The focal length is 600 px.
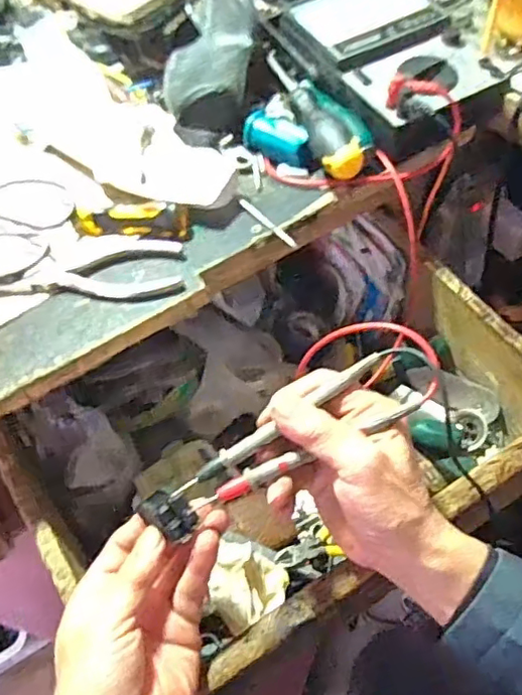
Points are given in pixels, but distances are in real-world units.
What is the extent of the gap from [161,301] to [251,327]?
161mm

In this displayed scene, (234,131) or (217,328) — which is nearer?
(234,131)

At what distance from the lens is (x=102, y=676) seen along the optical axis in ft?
0.952

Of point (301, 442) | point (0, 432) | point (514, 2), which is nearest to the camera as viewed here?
point (301, 442)

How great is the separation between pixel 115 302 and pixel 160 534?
0.166m

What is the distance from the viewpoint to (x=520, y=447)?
1.362ft

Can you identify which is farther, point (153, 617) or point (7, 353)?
point (7, 353)

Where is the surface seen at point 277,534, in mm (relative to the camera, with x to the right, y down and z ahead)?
(14, 154, 474)

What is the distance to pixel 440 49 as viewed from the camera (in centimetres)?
49.2

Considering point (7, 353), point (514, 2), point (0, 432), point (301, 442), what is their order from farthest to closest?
point (514, 2)
point (0, 432)
point (7, 353)
point (301, 442)

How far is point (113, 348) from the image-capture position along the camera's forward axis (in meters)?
0.407

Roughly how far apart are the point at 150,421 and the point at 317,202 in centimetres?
23.2

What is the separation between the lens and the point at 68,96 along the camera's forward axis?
0.548 meters

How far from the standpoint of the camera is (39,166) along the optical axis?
0.501 meters

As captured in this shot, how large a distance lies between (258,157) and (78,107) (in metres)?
0.168

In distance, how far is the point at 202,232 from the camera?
45.2 centimetres

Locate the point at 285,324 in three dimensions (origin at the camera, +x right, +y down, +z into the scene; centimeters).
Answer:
(2.4, -1.9, 57.5)

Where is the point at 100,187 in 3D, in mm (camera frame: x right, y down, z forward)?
(-123, -120, 481)

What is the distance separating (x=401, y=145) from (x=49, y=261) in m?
0.281

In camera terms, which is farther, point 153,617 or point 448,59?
point 448,59

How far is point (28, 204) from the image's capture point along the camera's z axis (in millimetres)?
476

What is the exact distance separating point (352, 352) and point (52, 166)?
297 millimetres

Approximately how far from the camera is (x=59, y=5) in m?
0.622
